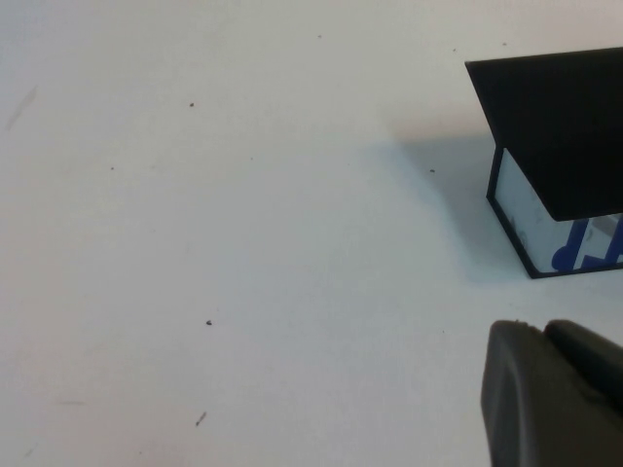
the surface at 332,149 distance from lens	38.7 centimeters
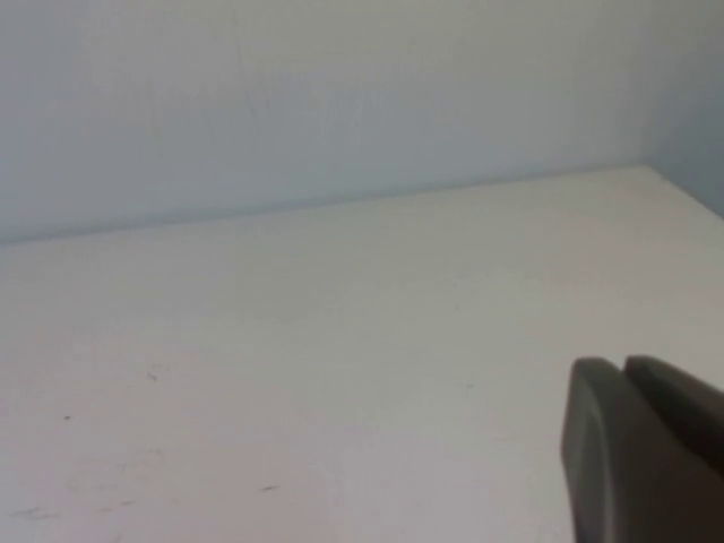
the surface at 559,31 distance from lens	64.5 centimeters
